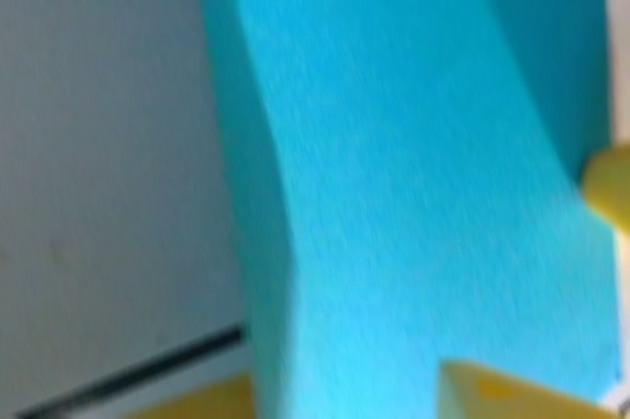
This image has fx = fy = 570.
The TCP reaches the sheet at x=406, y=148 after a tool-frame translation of 0.9 cm to the right, 1.6 cm up and 6.2 cm forward.
